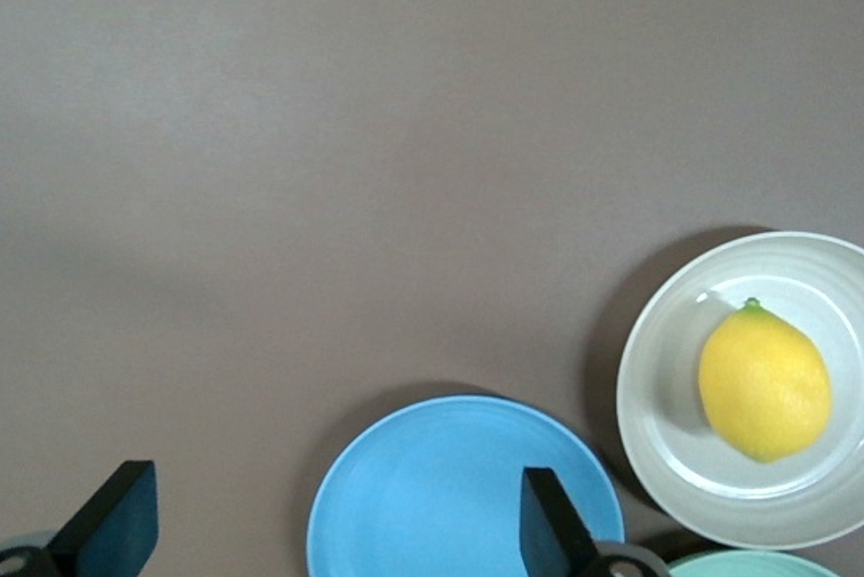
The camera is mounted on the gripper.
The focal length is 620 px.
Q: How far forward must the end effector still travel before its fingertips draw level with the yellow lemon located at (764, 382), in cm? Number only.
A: 16.6
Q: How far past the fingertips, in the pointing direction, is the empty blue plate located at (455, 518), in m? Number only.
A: 0.230
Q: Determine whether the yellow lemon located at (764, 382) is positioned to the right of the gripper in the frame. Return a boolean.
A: true
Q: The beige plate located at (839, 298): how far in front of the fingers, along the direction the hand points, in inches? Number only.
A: 8.6
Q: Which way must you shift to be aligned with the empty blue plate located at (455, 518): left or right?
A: right
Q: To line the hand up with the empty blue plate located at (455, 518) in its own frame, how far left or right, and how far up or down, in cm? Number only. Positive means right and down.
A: (6.1, 12.6)
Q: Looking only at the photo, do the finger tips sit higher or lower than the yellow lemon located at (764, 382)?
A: lower
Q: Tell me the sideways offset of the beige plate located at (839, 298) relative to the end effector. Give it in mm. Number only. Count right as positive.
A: 296
